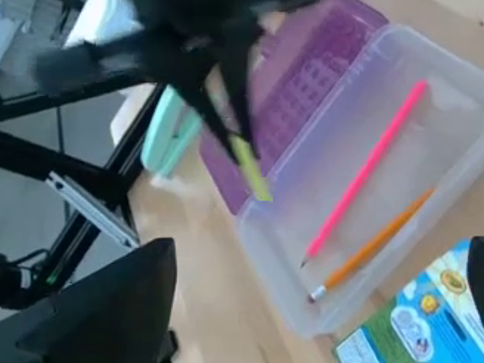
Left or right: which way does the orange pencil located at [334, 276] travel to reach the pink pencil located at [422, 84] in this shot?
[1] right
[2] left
1
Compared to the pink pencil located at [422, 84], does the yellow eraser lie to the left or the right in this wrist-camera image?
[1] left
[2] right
1
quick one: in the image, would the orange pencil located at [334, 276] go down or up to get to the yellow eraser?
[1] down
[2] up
2
